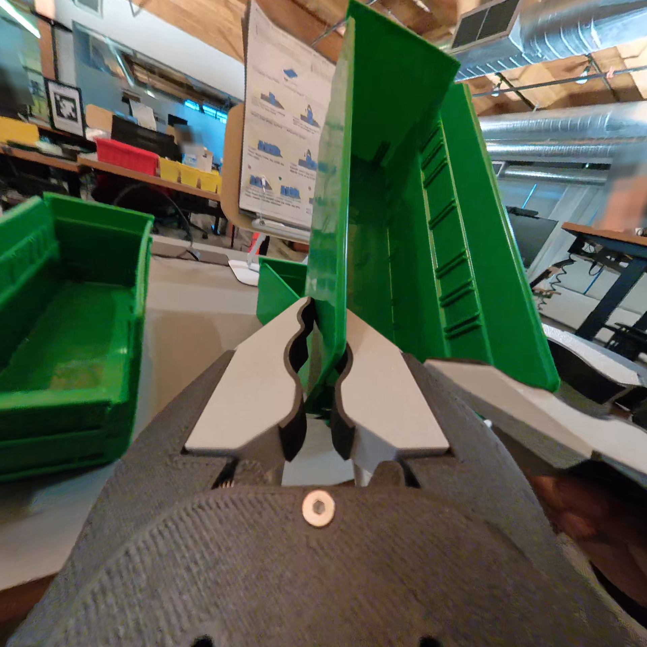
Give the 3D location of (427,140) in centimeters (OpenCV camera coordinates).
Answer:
(9.1, -16.1, 23.8)

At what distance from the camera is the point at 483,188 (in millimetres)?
178

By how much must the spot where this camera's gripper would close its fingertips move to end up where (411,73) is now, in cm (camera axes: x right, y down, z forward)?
(7.6, -20.0, 8.0)

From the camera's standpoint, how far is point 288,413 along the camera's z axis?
0.072 m

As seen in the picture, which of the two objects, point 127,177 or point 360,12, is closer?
point 360,12

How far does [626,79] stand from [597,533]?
605.1 cm

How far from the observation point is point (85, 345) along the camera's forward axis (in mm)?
270

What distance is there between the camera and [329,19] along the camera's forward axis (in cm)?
424.7

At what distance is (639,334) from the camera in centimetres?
167.7

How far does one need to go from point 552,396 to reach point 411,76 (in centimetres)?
27.2

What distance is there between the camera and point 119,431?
0.174 meters

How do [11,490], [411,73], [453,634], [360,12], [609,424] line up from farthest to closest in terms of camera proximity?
[411,73] > [360,12] > [11,490] > [609,424] > [453,634]

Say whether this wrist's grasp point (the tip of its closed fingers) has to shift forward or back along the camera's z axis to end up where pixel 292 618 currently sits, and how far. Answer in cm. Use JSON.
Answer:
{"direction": "back", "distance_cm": 11.4}

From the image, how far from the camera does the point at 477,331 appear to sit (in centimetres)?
15.6

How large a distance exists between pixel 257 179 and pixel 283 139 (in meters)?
0.111

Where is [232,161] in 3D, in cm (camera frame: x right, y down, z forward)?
(-17.4, -31.0, 51.9)

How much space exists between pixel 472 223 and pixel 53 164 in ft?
6.289

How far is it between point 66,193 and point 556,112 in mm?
5978

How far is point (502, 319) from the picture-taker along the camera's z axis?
147 mm

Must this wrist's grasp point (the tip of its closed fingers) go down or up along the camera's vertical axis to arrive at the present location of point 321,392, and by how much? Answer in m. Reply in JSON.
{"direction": "down", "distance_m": 0.048}

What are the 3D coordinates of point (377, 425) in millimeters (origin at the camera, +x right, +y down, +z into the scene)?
(14, 26, 69)

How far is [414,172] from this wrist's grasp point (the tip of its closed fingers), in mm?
170

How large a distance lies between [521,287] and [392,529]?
14.4 centimetres

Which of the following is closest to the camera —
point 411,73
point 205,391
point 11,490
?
point 205,391

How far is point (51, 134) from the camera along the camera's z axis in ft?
6.627

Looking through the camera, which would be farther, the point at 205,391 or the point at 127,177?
the point at 127,177

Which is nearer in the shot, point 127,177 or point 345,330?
point 345,330
